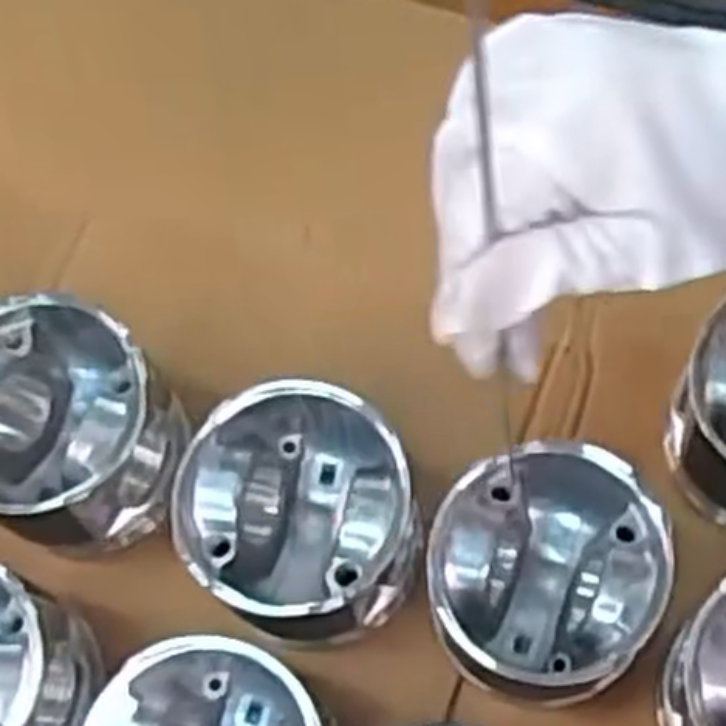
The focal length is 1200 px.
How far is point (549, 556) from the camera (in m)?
0.457
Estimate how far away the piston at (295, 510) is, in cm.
50.3
